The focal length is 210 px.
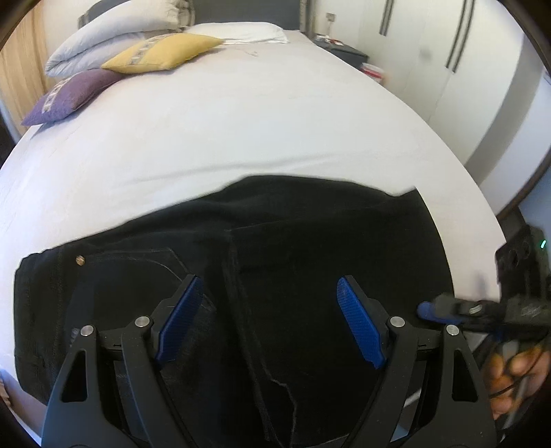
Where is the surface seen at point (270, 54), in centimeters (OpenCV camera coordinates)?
(0.6, -69.3, 66.0)

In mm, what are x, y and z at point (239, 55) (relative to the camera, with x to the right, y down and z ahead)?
(-118, -671, 637)

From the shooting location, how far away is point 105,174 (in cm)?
27.2

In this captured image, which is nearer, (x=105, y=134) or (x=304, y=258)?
(x=304, y=258)

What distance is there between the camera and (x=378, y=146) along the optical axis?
1.129ft

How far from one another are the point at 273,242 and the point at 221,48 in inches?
39.10

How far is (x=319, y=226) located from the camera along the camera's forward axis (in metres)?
0.209

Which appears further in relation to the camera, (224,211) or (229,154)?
(229,154)

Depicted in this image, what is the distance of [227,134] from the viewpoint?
1.075 feet

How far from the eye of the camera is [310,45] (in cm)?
86.8

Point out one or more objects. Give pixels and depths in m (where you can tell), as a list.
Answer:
- yellow cushion (162, 53)
- white bed (240, 121): 0.353 m

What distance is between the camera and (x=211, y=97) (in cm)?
40.9

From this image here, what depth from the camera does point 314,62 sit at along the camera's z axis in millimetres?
636

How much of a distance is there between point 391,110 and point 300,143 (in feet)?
1.200

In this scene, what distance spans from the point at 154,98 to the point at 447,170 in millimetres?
724

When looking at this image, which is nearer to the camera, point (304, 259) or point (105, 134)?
point (304, 259)

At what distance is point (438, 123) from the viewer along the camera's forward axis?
33.38 inches

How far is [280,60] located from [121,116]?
1.893 ft
